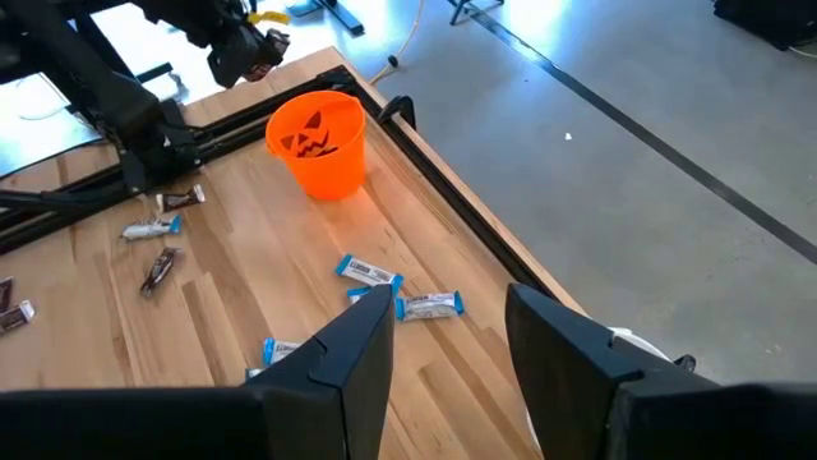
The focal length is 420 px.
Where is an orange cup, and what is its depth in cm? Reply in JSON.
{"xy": [315, 127], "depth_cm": 69.2}
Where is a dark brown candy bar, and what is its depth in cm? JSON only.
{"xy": [162, 263], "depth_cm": 61.2}
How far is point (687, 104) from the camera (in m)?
1.994
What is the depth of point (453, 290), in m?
0.575
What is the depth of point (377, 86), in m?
2.210
